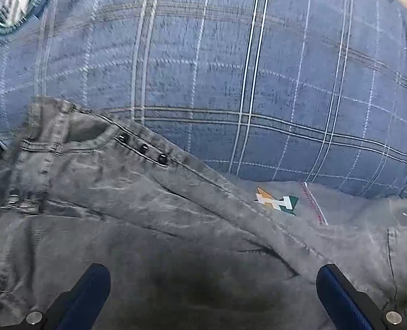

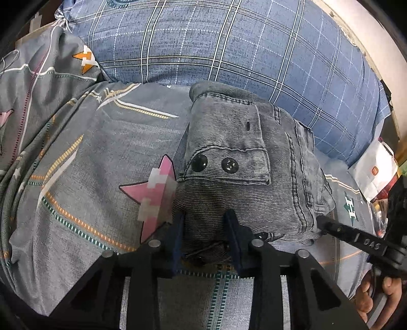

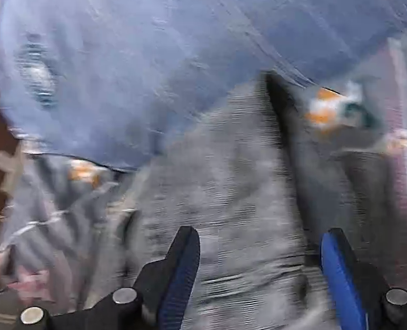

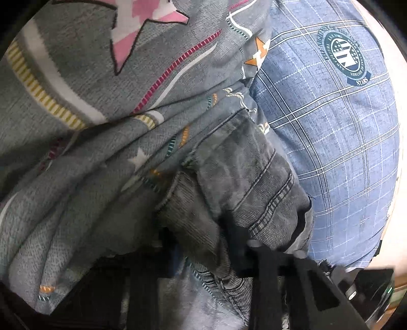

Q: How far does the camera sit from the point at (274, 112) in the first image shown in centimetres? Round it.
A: Looks like 36 centimeters.
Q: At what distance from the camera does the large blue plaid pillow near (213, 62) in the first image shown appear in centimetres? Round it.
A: It's 33 centimeters away.
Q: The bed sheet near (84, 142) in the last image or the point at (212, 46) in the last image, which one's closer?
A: That's the bed sheet near (84, 142) in the last image.
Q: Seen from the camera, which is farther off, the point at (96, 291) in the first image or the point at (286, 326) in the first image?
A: The point at (286, 326) in the first image is the farther one.
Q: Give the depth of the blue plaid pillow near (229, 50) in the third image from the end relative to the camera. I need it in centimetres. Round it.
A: I'd estimate 25 centimeters.
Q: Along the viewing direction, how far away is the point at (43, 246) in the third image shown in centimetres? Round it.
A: It's about 58 centimeters away.
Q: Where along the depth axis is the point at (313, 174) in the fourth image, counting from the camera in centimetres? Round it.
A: It's roughly 33 centimeters from the lens.
